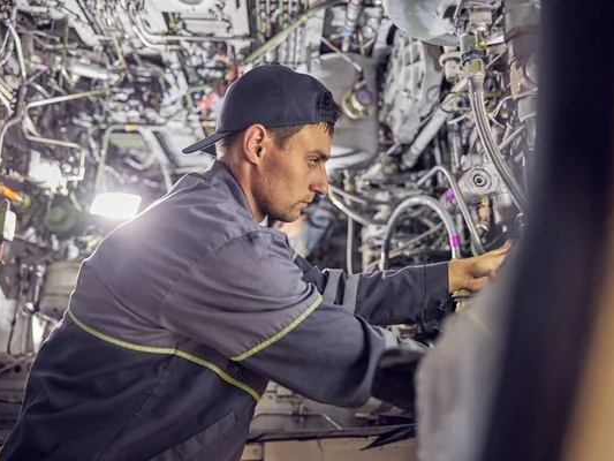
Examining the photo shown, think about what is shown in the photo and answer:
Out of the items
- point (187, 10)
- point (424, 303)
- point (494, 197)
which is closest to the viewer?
point (424, 303)

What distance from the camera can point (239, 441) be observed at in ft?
3.78

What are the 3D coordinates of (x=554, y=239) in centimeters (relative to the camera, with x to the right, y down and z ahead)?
(21, 1, 46)

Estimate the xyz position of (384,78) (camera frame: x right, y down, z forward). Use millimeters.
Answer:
(487, -956, 3357)

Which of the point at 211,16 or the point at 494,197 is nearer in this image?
the point at 494,197

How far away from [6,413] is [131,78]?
86.1 inches

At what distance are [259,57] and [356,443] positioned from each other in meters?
2.24

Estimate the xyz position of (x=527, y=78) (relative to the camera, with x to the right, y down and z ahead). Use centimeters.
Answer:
(51, -35, 124)

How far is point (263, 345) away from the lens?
0.94m

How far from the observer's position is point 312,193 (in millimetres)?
1381

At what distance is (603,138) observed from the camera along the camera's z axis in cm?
44

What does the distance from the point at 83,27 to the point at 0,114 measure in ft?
2.35

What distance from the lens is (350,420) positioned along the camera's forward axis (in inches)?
105

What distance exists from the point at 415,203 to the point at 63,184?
2.38 meters

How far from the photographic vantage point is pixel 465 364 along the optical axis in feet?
1.76

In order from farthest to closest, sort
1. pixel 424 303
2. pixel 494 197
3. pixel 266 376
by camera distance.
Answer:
pixel 494 197 > pixel 424 303 > pixel 266 376

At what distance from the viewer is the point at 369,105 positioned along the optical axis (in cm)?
301

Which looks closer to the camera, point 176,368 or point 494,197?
point 176,368

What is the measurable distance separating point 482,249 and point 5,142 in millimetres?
2837

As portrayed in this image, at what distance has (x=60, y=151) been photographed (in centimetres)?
364

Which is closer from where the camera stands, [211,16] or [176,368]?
[176,368]

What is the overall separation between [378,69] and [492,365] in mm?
3135

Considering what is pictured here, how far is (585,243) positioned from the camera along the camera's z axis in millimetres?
447
